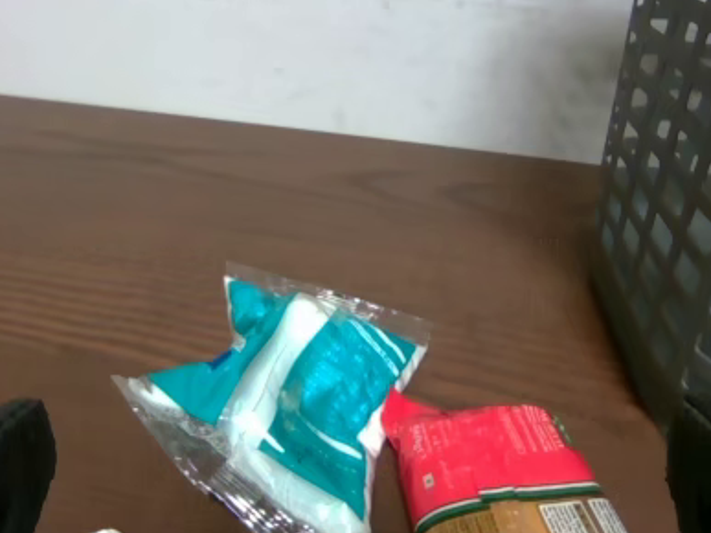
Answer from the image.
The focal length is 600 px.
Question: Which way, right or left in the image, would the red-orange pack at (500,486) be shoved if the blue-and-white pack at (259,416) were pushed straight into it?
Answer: right

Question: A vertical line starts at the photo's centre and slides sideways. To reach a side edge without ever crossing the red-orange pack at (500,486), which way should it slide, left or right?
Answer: left

